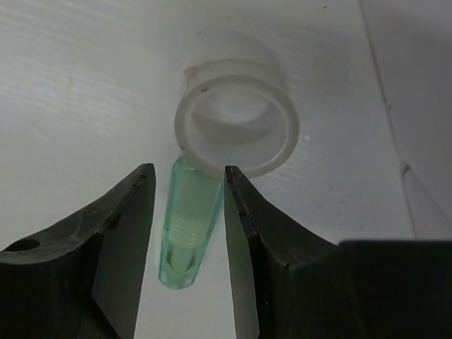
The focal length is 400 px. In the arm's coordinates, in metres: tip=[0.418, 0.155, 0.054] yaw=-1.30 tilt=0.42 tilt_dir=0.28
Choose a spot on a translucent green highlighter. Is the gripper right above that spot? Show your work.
Translucent green highlighter: pixel (195, 201)
Spot straight below the gripper: (190, 134)
Gap right in the picture ≈ 0.002 m
Gap up in the picture ≈ -0.034 m
Picture right, in the arm's axes = (cos(yaw), sin(yaw)) = (cos(-1.30), sin(-1.30)) = (0.267, -0.964)
Picture up, in the arm's axes = (-sin(yaw), cos(yaw)) = (0.964, 0.267)
Move = gap right · picture right + gap up · picture up = 0.002 · (0.267, -0.964) + (-0.034) · (0.964, 0.267) = (-0.032, -0.011) m
Goal = tip + move = (0.418, 0.155) + (-0.032, -0.011) = (0.386, 0.144) m
Length of the move = √((-0.032)² + (-0.011)²) = 0.034 m
Lined up (within 0.02 m)? 0.034 ≥ 0.02, so no
